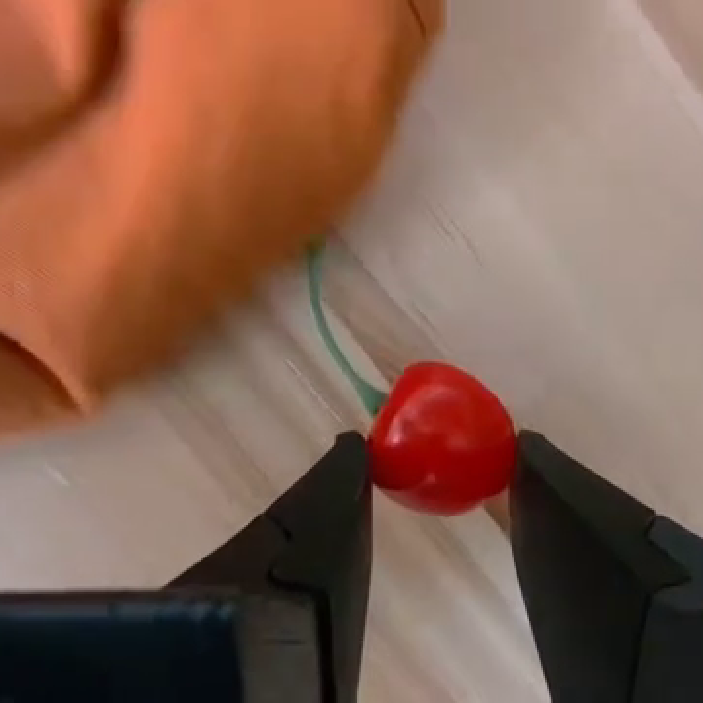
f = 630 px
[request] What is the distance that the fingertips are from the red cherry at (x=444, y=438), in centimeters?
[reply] About 1.5 cm.
